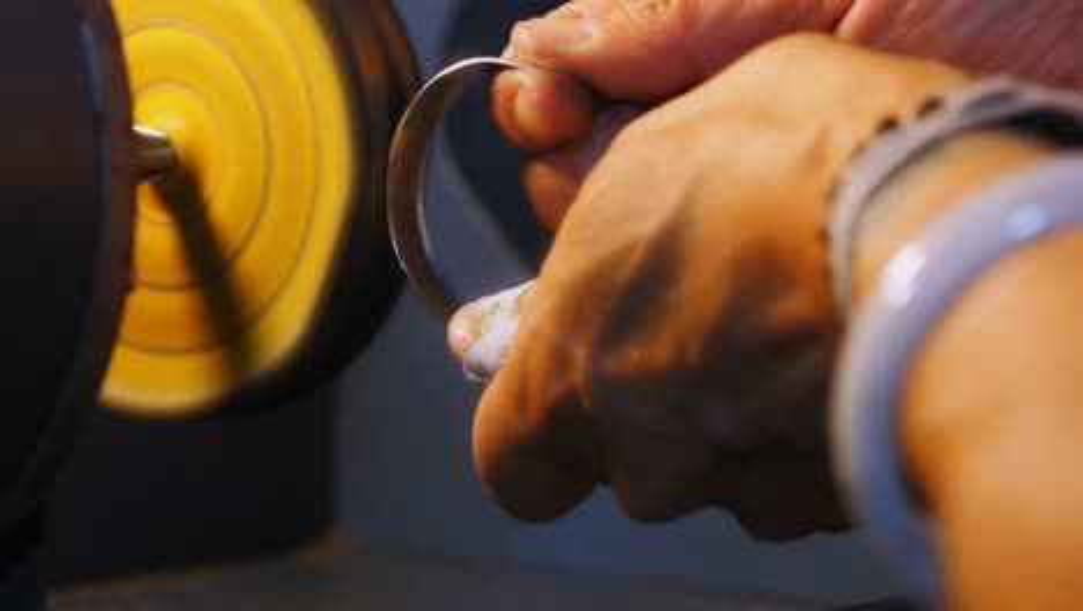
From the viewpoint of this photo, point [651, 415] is 34.7 cm away.
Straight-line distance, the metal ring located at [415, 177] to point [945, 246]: 18.9 cm.
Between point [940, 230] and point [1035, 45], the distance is 21.9 cm.
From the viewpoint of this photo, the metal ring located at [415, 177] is 44.1 cm away.
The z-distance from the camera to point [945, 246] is 26.8 cm.
